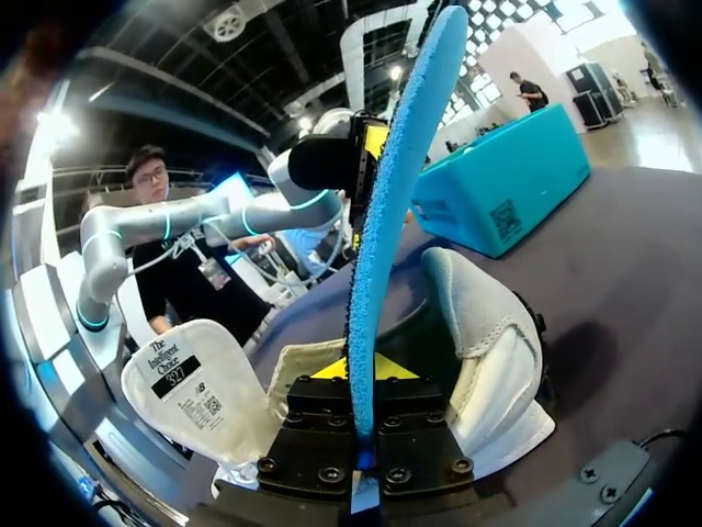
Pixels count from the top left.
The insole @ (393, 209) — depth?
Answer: ~5.6cm
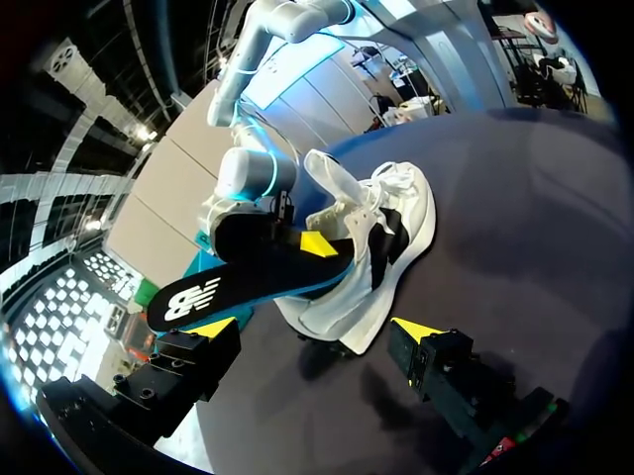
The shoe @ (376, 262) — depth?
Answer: ~20.9cm
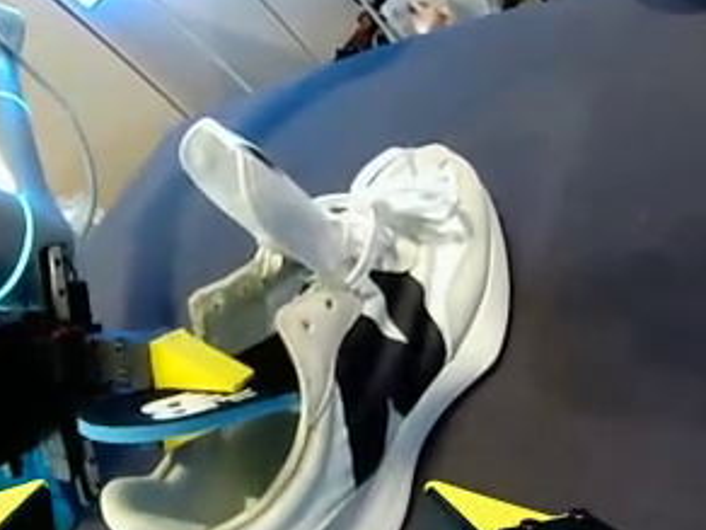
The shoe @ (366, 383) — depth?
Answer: ~21.1cm
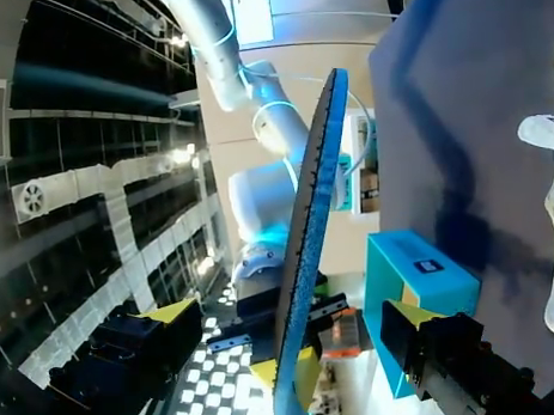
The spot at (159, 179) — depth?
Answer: ~629.3cm
